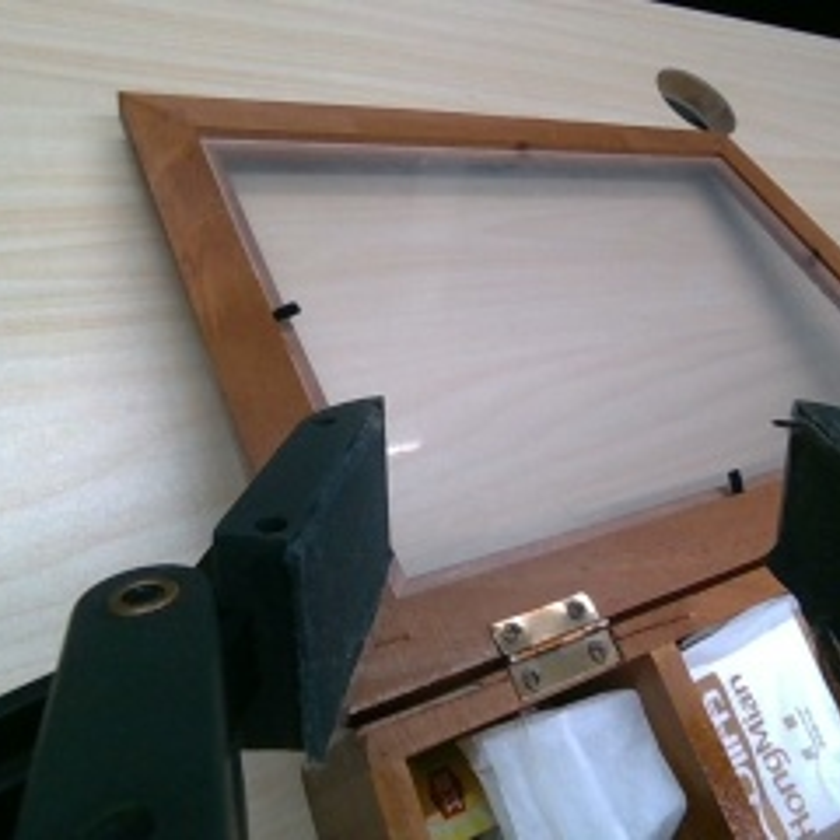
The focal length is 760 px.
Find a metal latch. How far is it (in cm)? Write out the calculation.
Position in the image: (554, 638)
Endpoints: (540, 605), (572, 683)
Apparent span = sqrt((572 - 540)**2 + (683 - 605)**2) = 84 px
Real span ~ 1.6 cm
Depth = focal length * real span / apparent span = 760 * 1.6 / 84 = 14.5 cm
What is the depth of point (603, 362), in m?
0.269
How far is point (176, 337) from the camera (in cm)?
20.5
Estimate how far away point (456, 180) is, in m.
0.285
